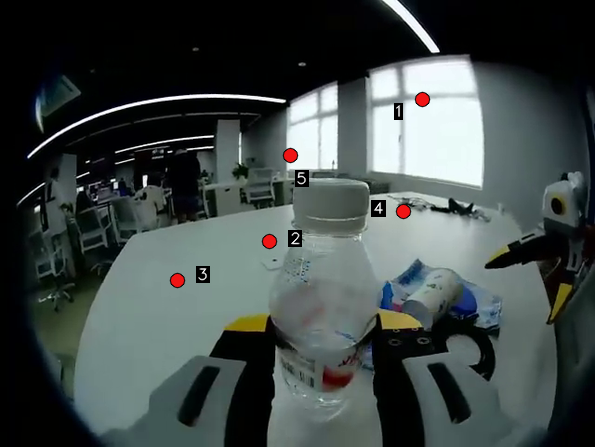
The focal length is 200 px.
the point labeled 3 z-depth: 13.0 inches.
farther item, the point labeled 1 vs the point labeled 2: The point labeled 1.
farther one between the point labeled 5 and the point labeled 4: The point labeled 5.
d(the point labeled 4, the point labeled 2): 28.1 inches.
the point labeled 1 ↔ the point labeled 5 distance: 126.2 inches.
